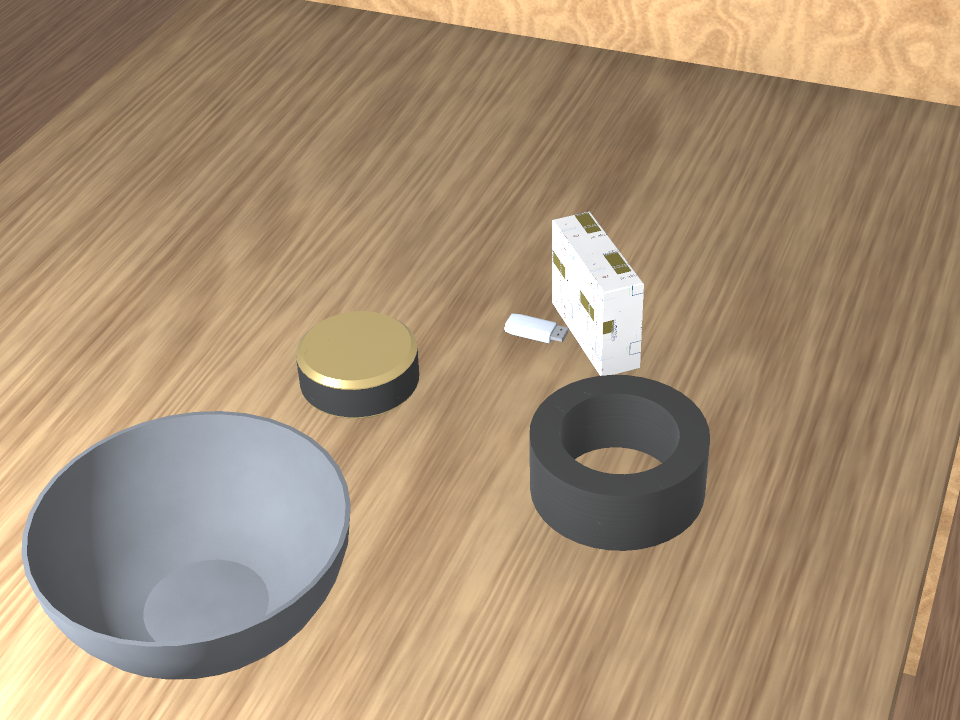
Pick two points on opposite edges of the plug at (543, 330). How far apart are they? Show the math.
Physical size: about 4.4 cm
Edges: (507, 322), (565, 335)
Size in the image = sqrt((565 - 507)^2 + (335 - 322)^2) = 59 px
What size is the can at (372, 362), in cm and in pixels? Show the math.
Physical size: about 8.3 cm
Edges: (298, 372), (417, 357)
Size in the image = sqrt((417 - 298)^2 + (372 - 357)^2) = 120 px
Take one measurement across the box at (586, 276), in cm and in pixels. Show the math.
Physical size: about 11.6 cm
Edges: (552, 224), (639, 356)
Size in the image = sqrt((639 - 552)^2 + (356 - 224)^2) = 158 px
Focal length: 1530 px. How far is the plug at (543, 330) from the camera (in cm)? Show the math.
Distance from the camera = focal length * physical size / size in the image = 1530 * 4.4 / 59 = 114.1 cm
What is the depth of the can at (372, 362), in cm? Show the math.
Distance from the camera = focal length * physical size / size in the image = 1530 * 8.3 / 120 = 105.8 cm
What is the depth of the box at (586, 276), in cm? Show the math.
Distance from the camera = focal length * physical size / size in the image = 1530 * 11.6 / 158 = 112.3 cm
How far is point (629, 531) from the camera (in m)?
0.946
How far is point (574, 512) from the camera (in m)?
0.948
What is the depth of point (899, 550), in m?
0.950
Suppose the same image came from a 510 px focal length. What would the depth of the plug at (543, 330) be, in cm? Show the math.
Distance from the camera = focal length * physical size / size in the image = 510 * 4.4 / 59 = 38.0 cm
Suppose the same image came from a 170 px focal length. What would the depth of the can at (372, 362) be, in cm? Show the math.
Distance from the camera = focal length * physical size / size in the image = 170 * 8.3 / 120 = 11.8 cm
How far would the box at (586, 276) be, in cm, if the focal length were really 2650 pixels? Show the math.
Distance from the camera = focal length * physical size / size in the image = 2650 * 11.6 / 158 = 194.6 cm
